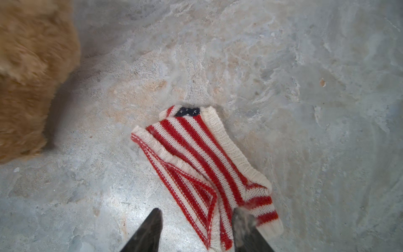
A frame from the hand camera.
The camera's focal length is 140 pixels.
the red-and-white striped sweater located at (196, 156) approach depth from fingertips	9cm
